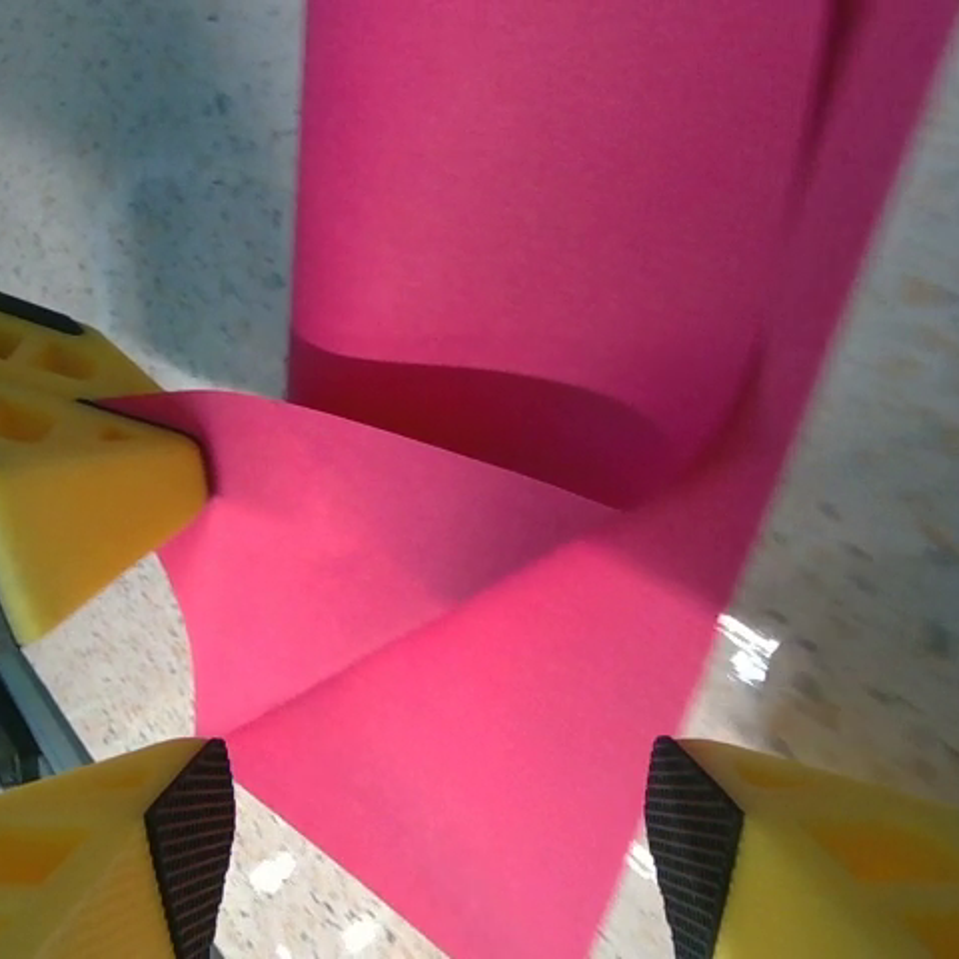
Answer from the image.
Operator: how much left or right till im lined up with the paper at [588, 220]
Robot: Right: 1.9 cm.
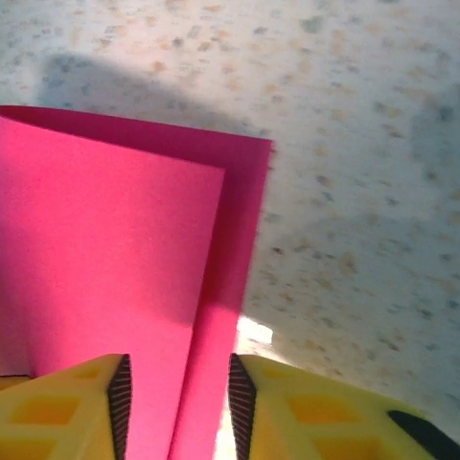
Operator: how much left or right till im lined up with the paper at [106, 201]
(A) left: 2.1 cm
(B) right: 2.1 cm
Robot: A
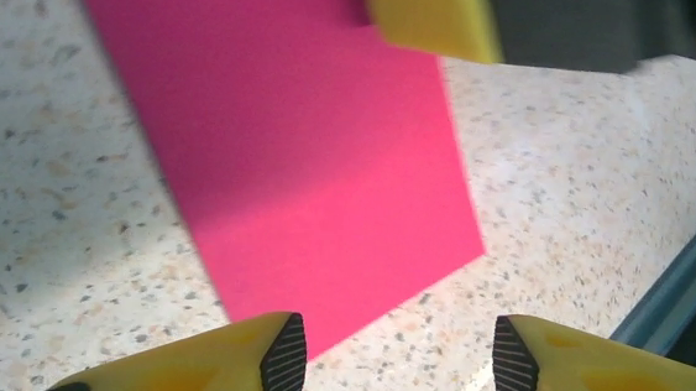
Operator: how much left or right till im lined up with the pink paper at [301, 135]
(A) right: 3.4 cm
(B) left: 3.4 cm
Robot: B
